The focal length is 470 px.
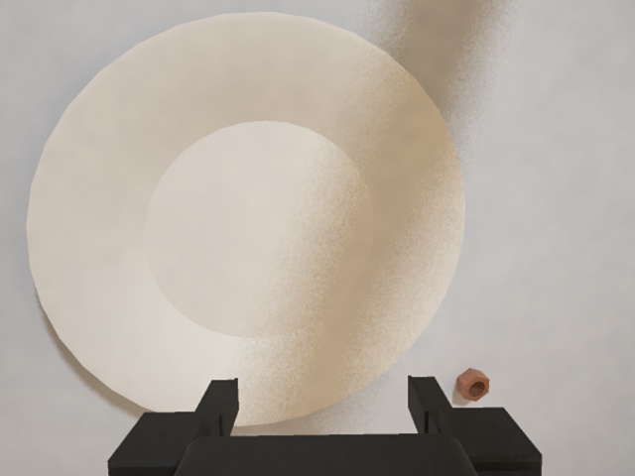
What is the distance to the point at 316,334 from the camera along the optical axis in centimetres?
23.4

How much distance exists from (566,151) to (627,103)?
0.131 ft

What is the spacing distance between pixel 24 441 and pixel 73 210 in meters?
0.122

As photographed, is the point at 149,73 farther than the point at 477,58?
No

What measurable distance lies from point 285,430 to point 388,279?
0.104 m

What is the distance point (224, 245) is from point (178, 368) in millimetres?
60

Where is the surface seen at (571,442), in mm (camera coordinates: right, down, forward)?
(177, 143, 329)

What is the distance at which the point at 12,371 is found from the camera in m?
0.207

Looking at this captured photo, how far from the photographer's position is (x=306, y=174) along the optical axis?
207mm

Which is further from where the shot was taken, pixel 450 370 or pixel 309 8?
pixel 450 370

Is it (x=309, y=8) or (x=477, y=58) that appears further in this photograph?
(x=477, y=58)

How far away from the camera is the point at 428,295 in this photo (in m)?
0.231

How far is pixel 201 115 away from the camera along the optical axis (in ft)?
0.603

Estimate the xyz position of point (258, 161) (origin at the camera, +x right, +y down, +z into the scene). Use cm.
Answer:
(-2.5, -3.2, 19.9)

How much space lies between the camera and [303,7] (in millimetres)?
187

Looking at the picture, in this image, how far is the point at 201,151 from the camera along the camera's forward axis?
0.630 feet

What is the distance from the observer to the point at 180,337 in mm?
214
